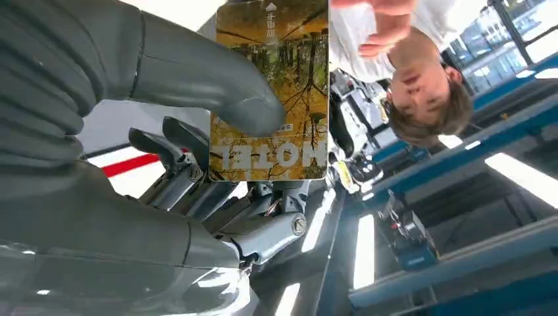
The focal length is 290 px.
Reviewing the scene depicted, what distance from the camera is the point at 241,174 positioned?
12.8 centimetres

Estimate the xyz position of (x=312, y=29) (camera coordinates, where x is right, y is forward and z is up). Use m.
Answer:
(0.014, 0.123, 0.056)

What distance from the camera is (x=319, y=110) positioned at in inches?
4.75

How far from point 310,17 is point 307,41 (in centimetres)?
1.1

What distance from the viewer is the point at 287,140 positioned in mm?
123

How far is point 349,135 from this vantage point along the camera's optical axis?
78.67 inches

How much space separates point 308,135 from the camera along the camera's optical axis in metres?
0.121

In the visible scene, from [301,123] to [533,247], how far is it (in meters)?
2.759

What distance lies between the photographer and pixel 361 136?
81.10 inches

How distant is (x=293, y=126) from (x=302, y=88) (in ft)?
0.054

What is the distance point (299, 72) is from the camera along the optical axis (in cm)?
12.2

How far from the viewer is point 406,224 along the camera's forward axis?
212.8cm

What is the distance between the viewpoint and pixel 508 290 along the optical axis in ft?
6.160

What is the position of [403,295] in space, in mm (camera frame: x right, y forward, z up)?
(1062, 2419, -1158)

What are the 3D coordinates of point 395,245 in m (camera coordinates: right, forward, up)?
(0.907, 2.212, -0.665)

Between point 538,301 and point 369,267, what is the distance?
4.085 ft
